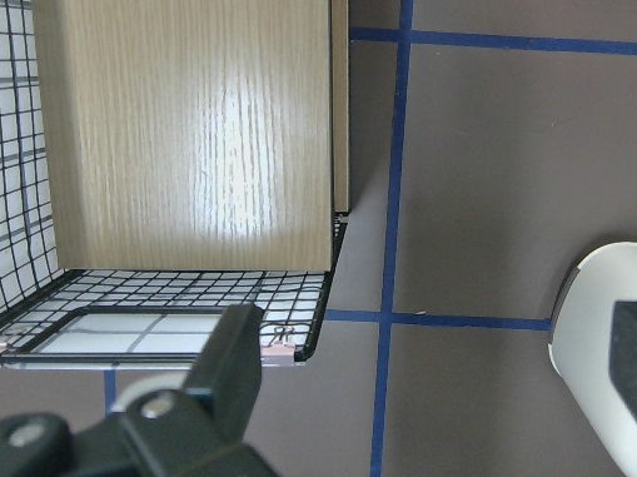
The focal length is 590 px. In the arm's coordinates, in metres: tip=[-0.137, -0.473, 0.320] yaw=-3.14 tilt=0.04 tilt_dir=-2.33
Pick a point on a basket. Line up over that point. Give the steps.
Basket: at (14, 164)
Spot straight below the gripper: (403, 152)
Offset right in the picture ~ -0.240 m
Offset up in the picture ~ 0.013 m, after correcting for the viewing angle (in raw pixels, the point is below the landing spot)
Picture right, in the arm's axes = (cos(yaw), sin(yaw)) = (cos(-3.14), sin(-3.14)) = (-1.000, -0.002)
Picture up, in the arm's axes = (-sin(yaw), cos(yaw)) = (0.002, -1.000)
Move = offset right * picture right + offset up * picture up = -0.240 * (-1.000, -0.002) + 0.013 * (0.002, -1.000) = (0.240, -0.013) m
Target = tip + move = (-0.137, -0.473) + (0.240, -0.013) = (0.103, -0.486) m
Length of the move = sqrt(0.240**2 + (-0.013)**2) = 0.240 m
Lined up to begin with (within 0.02 m)? 0.240 >= 0.02, so no
